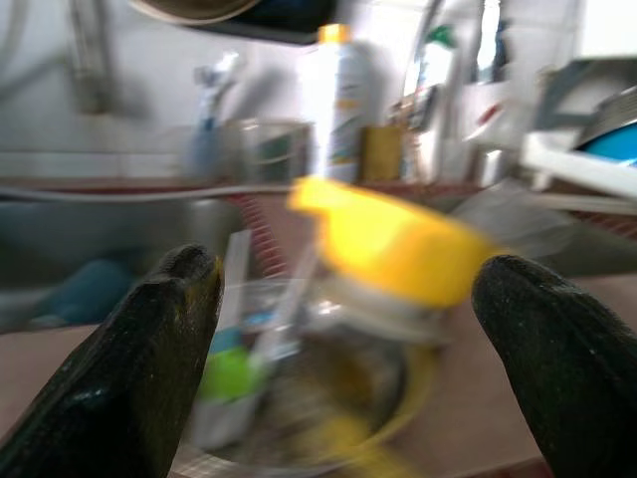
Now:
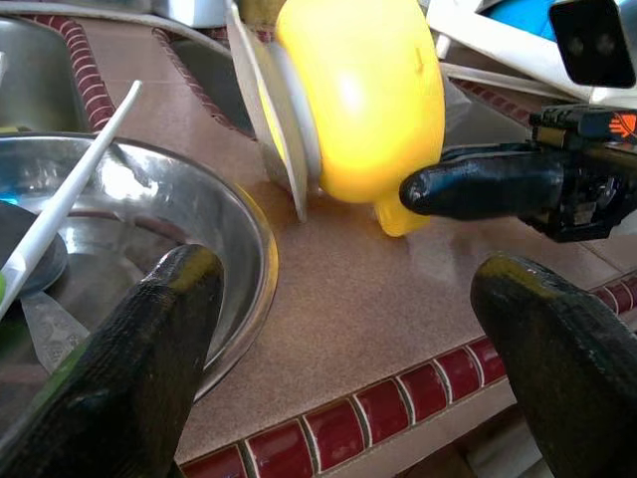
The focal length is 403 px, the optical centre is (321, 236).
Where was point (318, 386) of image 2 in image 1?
[443, 461]
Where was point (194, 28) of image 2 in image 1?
hidden
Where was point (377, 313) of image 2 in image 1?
[489, 412]
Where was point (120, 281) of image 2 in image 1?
[301, 377]
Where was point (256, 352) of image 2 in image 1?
[395, 432]
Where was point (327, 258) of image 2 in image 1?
[445, 368]
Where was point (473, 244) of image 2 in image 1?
hidden
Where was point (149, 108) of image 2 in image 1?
[303, 256]
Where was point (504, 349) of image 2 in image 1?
on the gripper
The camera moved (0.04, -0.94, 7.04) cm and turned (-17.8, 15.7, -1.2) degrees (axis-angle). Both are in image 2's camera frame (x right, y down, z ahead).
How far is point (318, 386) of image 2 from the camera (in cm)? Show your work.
Match in image 1: (443, 461)
Lens distortion: small
Without the rotation = (443, 461) rotated by (17.8, -15.7, 1.2) degrees = (319, 312)
Disparity in y = 312 - 386 = -74 px
Pixels from centre = 312 - 236 = 76 px
Depth = (focal length * move down - pixels from centre * move ahead) / disparity = (403 * (-0.94) - 76 * 7.04) / (-74) = (-378.82 - 535.04) / (-74) = -913.86 / (-74) = 12.3 cm
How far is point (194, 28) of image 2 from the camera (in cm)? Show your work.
Match in image 1: hidden, so can't triangulate
Depth by eye: about 44.7 cm
